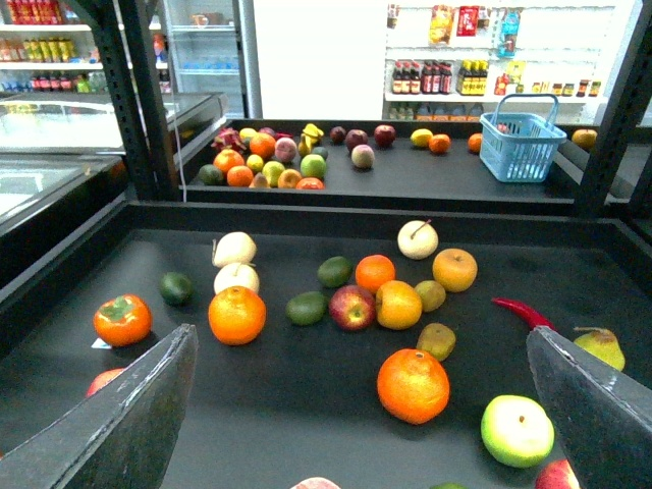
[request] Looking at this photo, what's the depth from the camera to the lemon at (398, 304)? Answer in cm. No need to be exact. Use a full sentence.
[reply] Seen from the camera, the lemon at (398, 304) lies at a depth of 71 cm.
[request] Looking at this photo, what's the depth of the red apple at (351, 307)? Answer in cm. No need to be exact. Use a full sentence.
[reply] Seen from the camera, the red apple at (351, 307) lies at a depth of 71 cm.
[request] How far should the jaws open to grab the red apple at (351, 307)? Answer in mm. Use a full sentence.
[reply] The real-world width of the red apple at (351, 307) is close to 79 mm.
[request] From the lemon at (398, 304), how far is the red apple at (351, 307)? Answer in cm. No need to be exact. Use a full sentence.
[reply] The distance from the lemon at (398, 304) to the red apple at (351, 307) is 8 cm.
